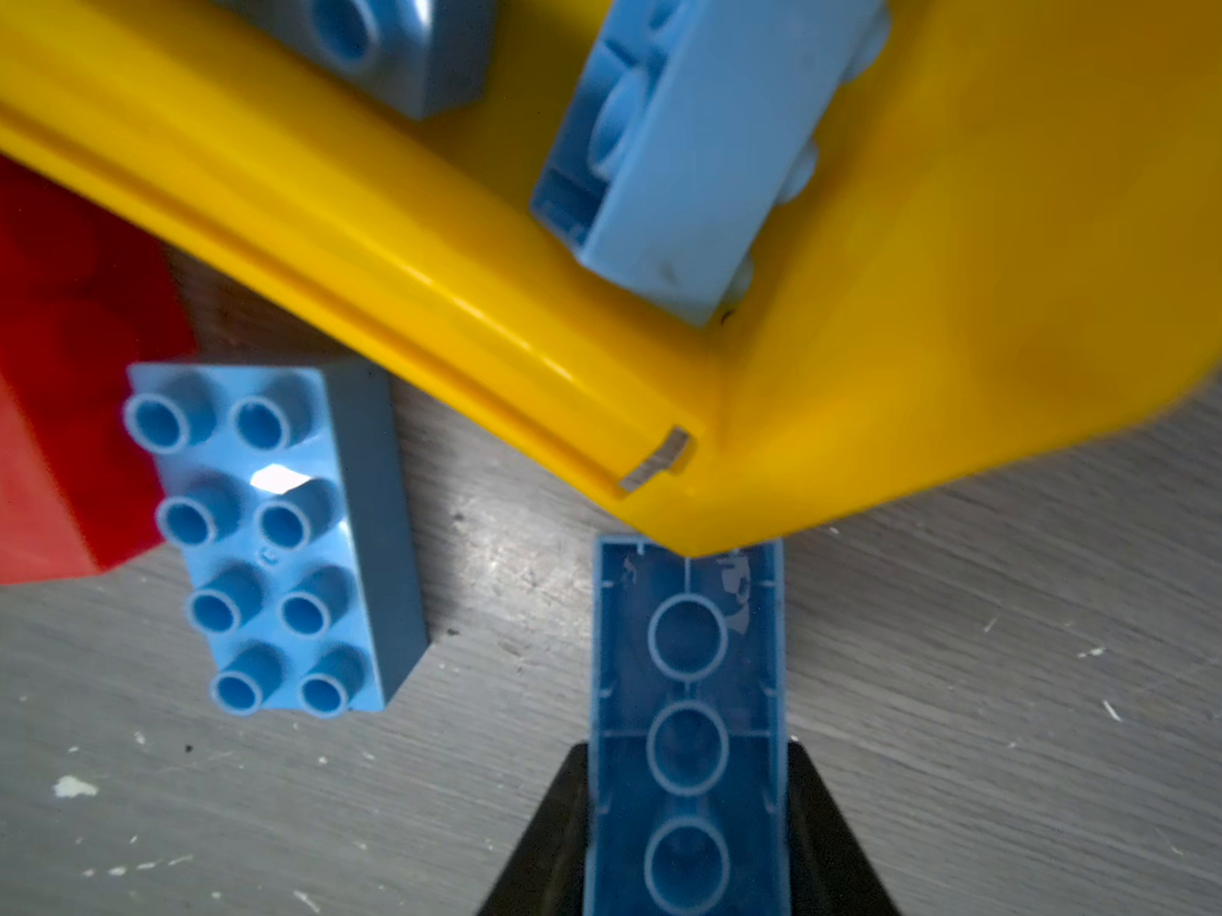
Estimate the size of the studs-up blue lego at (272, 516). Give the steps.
Real size ≈ 5.9 cm
Edge pixels: (250, 365), (302, 709)
Size in the image = √((302 − 250)² + (709 − 365)²) = 348 px
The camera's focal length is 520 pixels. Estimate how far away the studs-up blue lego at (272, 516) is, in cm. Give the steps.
Depth = focal length × real size ÷ size in the image = 520 × 5.9 ÷ 348 = 8.8 cm
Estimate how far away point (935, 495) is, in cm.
10.9
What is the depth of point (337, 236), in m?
0.055
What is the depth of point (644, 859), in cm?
7.3
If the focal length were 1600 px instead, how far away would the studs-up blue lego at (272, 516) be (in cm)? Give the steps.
Depth = focal length × real size ÷ size in the image = 1600 × 5.9 ÷ 348 = 27.1 cm
